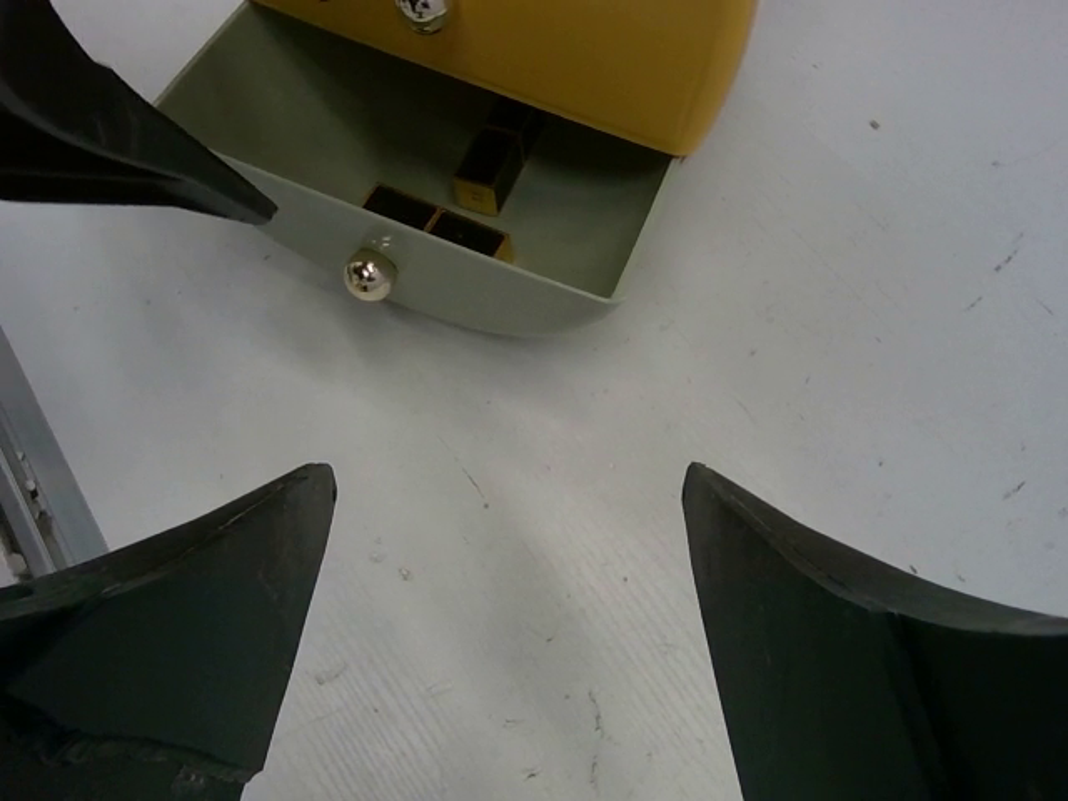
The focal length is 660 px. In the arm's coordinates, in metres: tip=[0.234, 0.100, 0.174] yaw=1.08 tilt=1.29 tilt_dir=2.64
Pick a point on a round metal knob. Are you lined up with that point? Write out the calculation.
Round metal knob: at (369, 271)
Where the gripper would land if it went straight down: (508, 584)
Gap right in the image ≈ -0.062 m
Gap up in the image ≈ 0.121 m
Image right, in the arm's axes = (cos(yaw), sin(yaw)) = (cos(1.08), sin(1.08)) = (0.471, 0.882)
Image up, in the arm's axes = (-sin(yaw), cos(yaw)) = (-0.882, 0.471)
Move = gap right × image right + gap up × image up = -0.062 × (0.471, 0.882) + 0.121 × (-0.882, 0.471) = (-0.136, 0.002) m
New position = tip + move = (0.234, 0.100) + (-0.136, 0.002) = (0.098, 0.102) m
Distance to move = √((-0.136)² + 0.002²) = 0.136 m
Lined up (within 0.02 m)? 0.136 ≥ 0.02, so no
